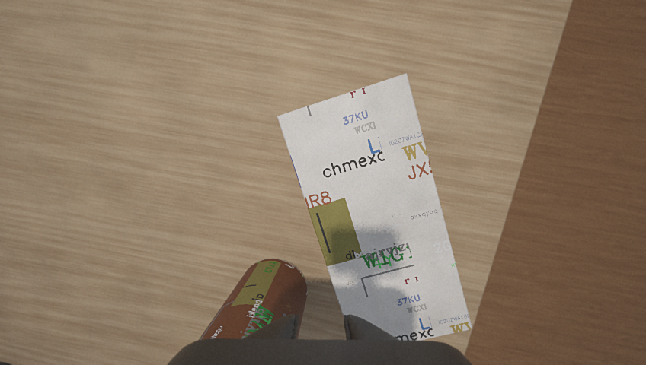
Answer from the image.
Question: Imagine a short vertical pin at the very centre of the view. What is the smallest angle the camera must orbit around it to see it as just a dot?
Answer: About 11 deg.

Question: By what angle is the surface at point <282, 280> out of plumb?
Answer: About 0 deg.

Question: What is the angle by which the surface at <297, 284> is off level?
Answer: About 90 deg.

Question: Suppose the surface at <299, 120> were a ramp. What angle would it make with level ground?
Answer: About 0 deg.

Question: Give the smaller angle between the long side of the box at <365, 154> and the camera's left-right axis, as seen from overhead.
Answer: About 73 deg.

